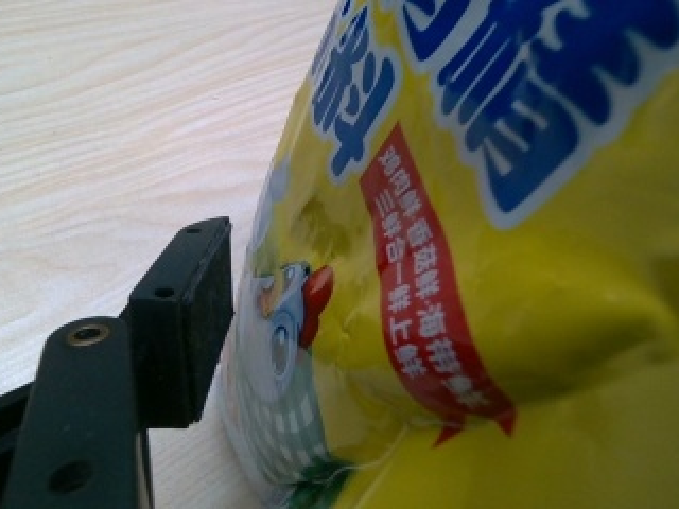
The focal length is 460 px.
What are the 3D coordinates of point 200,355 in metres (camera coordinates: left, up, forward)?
(0.027, -0.019, 0.087)

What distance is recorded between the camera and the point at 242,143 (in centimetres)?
23.8

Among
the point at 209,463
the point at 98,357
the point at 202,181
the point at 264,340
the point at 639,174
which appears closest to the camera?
the point at 639,174

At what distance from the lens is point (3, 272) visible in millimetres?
164

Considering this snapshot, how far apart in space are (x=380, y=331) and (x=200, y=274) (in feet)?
0.14

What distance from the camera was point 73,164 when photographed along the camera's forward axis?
202 millimetres

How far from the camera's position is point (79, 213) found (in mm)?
188

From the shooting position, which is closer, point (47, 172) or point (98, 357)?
point (98, 357)

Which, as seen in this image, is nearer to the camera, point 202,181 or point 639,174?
point 639,174

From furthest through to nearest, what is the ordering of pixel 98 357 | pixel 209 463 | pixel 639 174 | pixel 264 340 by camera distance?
pixel 209 463
pixel 264 340
pixel 98 357
pixel 639 174

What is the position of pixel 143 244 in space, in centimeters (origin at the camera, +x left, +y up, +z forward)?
(8.2, 0.4, 18.7)

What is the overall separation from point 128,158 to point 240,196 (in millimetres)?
56

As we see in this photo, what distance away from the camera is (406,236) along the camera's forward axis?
0.06 metres

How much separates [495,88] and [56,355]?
7.4cm

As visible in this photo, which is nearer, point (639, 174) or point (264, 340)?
point (639, 174)

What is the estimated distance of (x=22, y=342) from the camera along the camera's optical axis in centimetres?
15.2

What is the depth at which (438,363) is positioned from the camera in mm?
57

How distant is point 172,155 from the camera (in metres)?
0.22

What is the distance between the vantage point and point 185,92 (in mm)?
250

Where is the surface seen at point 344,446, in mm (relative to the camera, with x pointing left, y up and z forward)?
(-1, -33, 79)

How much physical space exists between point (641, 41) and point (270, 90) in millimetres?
250

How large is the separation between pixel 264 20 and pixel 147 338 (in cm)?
29.4
